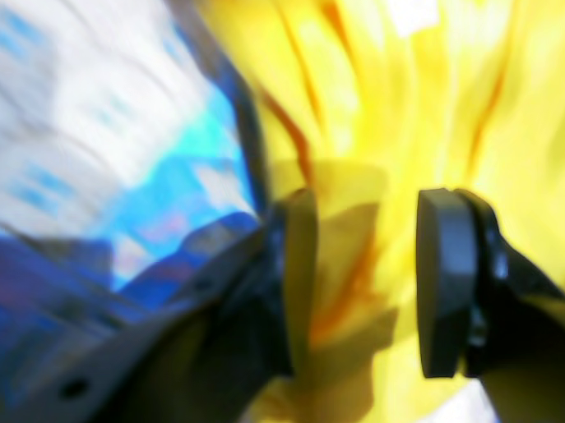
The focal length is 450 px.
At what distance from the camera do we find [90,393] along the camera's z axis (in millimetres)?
64

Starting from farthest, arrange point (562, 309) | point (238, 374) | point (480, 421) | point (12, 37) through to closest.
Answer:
point (480, 421) > point (12, 37) > point (238, 374) > point (562, 309)

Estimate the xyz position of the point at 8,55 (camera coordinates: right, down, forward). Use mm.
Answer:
(-67, -39, 134)

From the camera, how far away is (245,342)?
0.093 meters

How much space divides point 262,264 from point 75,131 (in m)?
0.074

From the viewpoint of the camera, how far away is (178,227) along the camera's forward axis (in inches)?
5.81

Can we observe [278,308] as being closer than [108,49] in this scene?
Yes

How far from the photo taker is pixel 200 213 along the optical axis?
150 mm

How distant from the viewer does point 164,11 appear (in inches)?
5.78

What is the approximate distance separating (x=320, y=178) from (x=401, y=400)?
0.308ft

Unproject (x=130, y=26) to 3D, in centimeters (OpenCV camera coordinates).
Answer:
(-4.1, -5.2, 14.4)

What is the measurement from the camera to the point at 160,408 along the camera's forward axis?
6.9 centimetres

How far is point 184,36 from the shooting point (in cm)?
14.9

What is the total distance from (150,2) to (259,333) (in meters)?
0.104

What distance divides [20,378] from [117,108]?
78 mm

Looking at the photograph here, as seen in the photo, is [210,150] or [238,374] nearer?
[238,374]

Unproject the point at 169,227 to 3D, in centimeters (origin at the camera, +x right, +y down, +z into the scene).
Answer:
(-3.3, 0.5, 14.7)

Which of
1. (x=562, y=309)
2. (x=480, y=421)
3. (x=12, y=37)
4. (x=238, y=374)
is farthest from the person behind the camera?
(x=480, y=421)

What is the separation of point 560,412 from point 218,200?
0.116m

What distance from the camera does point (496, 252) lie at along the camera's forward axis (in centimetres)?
8.2

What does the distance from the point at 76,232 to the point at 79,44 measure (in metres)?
0.051

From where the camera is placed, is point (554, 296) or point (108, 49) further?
point (108, 49)

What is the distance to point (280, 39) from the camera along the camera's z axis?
15.1 centimetres
